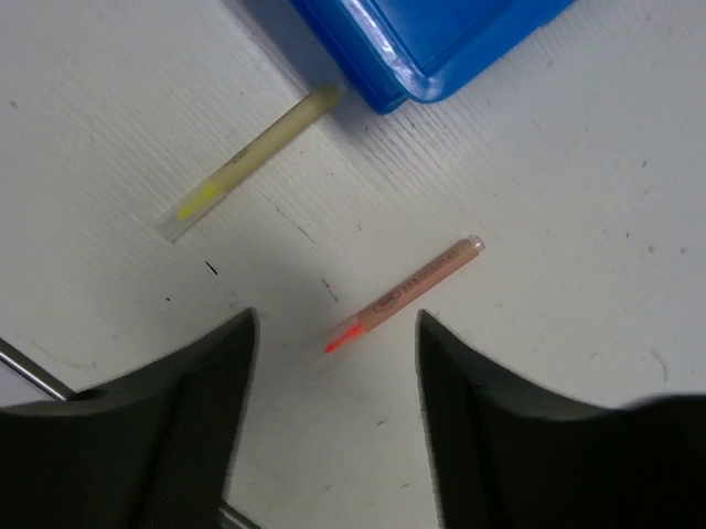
approach-axis distance from the jaw tips to the pale yellow pen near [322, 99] ... 12.1 cm.
